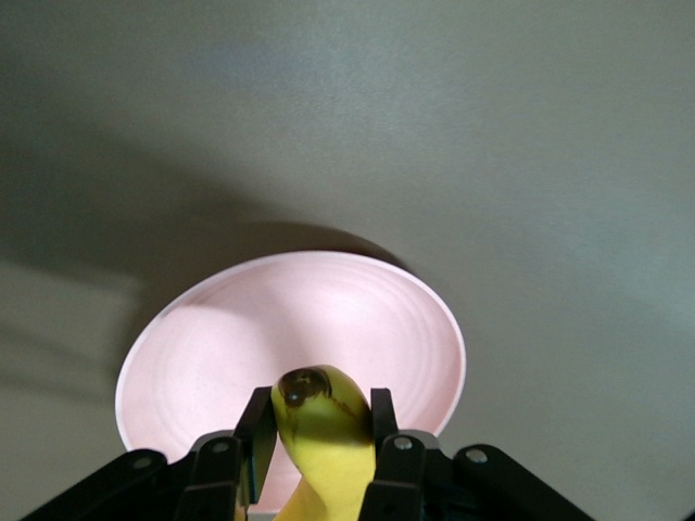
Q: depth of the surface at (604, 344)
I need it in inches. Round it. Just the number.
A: 12
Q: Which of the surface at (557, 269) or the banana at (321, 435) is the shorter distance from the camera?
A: banana at (321, 435)
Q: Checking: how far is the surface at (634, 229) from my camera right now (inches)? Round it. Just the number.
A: 10
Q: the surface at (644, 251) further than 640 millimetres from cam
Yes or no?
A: No.
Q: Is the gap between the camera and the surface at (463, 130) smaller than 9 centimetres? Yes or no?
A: No.
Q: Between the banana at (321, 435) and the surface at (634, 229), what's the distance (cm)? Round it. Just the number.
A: 24
